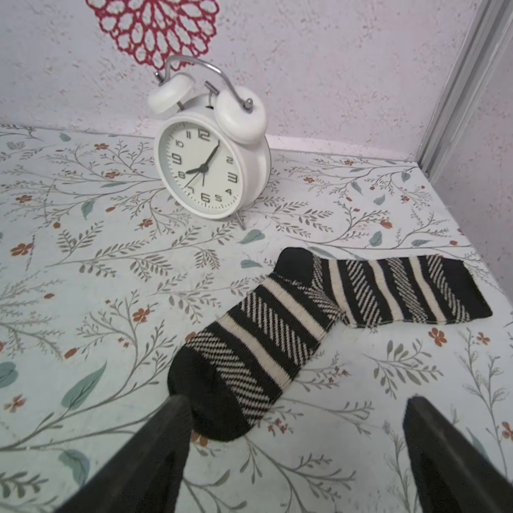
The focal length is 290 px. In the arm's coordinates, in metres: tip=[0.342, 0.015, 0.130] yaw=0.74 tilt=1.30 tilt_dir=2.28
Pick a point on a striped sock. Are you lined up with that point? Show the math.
Striped sock: pixel (233, 369)
Going straight down, the gripper lands at: (277, 493)
Gap right in the image ≈ -0.037 m
Gap up in the image ≈ 0.065 m
Image right, in the arm's axes = (cos(yaw), sin(yaw)) = (cos(0.74), sin(0.74)) = (0.738, 0.674)
Image up, in the arm's axes = (-sin(yaw), cos(yaw)) = (-0.674, 0.738)
Move = gap right · image right + gap up · image up = -0.037 · (0.738, 0.674) + 0.065 · (-0.674, 0.738) = (-0.071, 0.023) m
New position = tip + move = (0.342, 0.015) + (-0.071, 0.023) = (0.271, 0.038) m
Distance to move = √((-0.071)² + 0.023²) = 0.075 m
Lined up (within 0.02 m)? 0.075 ≥ 0.02, so no
